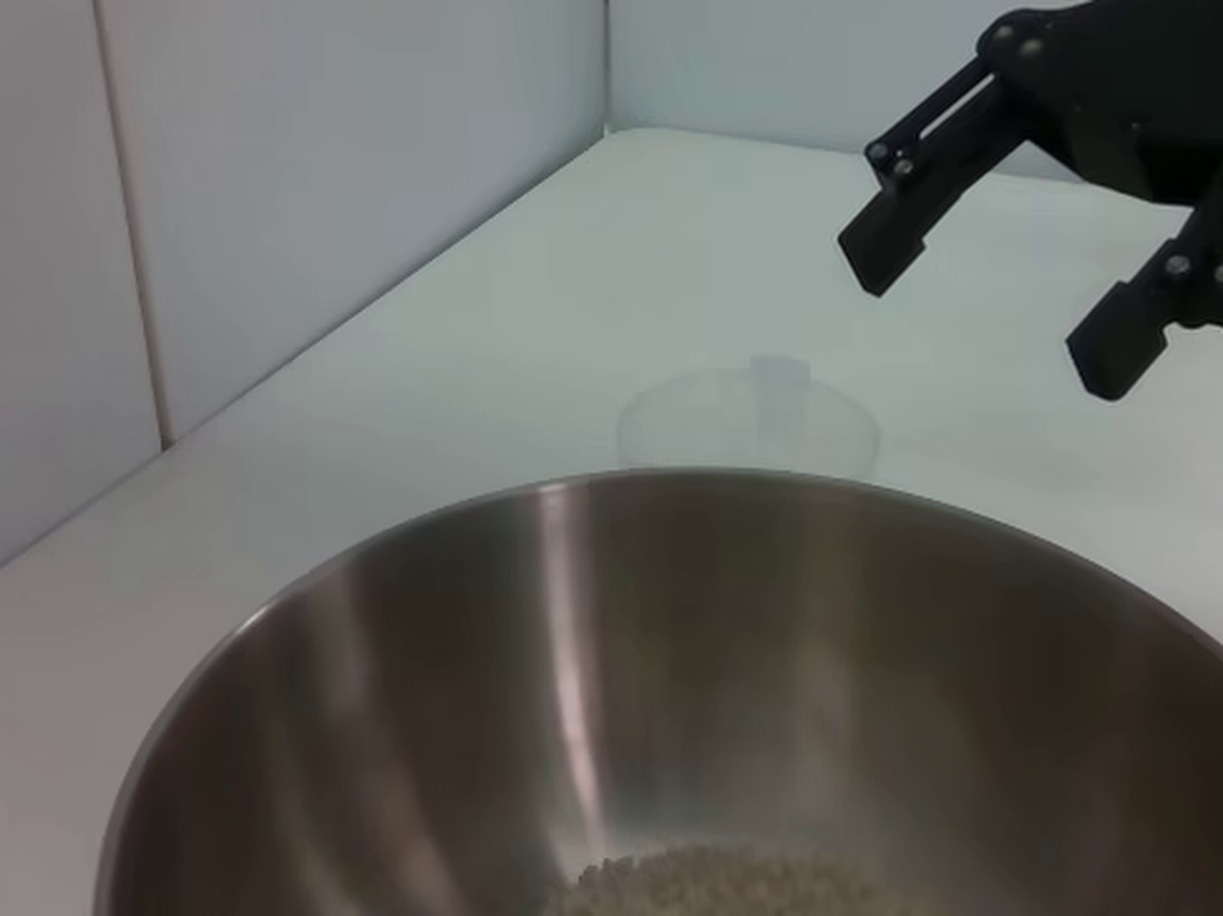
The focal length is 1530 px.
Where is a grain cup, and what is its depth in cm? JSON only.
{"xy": [748, 426], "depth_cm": 56.3}
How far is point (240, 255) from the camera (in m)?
0.587
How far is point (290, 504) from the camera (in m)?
0.534
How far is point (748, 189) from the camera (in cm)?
78.3
